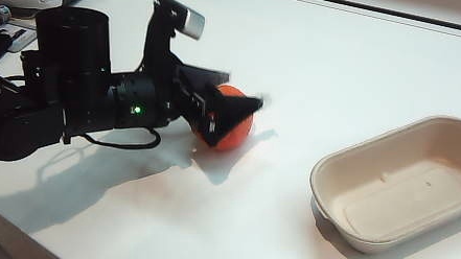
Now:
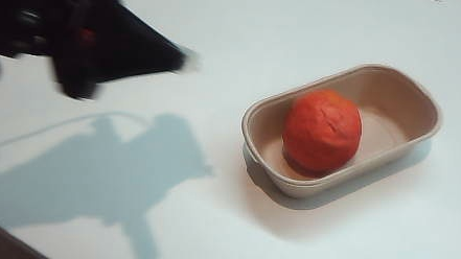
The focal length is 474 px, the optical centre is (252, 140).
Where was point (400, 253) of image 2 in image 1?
out of view
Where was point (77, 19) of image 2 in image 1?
moved
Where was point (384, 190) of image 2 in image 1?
[458, 245]
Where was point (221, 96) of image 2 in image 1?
[288, 149]
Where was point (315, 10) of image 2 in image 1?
[378, 61]
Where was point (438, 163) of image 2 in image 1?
out of view
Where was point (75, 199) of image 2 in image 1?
[154, 251]
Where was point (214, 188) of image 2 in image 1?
[284, 241]
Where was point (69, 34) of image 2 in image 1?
moved
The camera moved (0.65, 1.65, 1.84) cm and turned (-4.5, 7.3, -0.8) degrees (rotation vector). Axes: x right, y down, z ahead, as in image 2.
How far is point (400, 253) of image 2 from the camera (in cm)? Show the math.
In image 1: out of view, so can't triangulate
Depth ≈ 41.4 cm
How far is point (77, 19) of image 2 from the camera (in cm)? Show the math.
In image 1: it moved, so can't triangulate
Depth ≈ 25.3 cm
